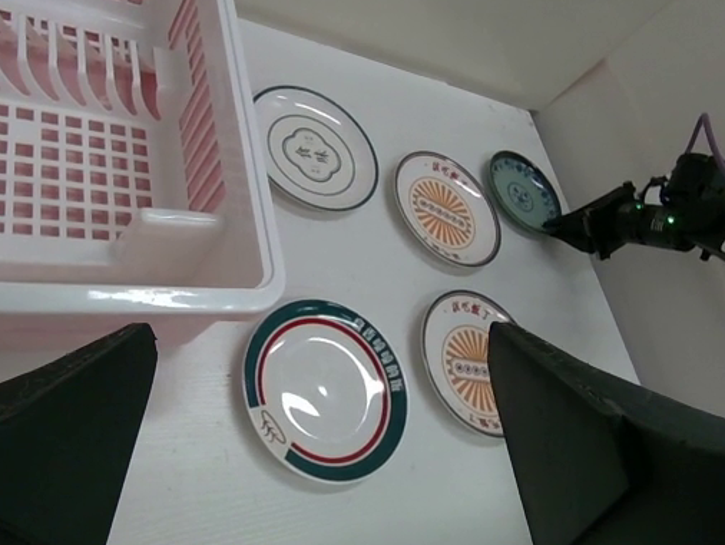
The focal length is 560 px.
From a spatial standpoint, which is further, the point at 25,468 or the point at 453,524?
the point at 453,524

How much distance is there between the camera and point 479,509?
58.0 cm

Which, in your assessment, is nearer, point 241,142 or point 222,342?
point 241,142

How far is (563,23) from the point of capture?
0.877 metres

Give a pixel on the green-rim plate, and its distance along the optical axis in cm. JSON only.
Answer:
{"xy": [324, 389], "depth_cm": 54.0}

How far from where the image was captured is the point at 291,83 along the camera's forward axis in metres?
0.720

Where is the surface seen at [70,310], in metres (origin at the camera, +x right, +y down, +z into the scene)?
(-0.164, 0.021, 0.306)

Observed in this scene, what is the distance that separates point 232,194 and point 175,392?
0.571ft

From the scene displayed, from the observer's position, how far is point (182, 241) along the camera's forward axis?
17.03 inches

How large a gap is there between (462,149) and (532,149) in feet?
0.630

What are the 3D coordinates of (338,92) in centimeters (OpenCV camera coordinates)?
(-3.3, -24.5, 76.4)

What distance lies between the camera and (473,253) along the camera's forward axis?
0.753 meters

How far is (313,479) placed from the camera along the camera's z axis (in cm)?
48.4

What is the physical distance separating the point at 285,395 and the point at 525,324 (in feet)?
1.240

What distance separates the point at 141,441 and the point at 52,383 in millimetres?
374

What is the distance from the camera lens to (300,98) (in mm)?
695

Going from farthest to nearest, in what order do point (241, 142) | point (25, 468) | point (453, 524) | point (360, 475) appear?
point (453, 524) → point (360, 475) → point (241, 142) → point (25, 468)

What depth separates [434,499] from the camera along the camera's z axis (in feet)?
1.825
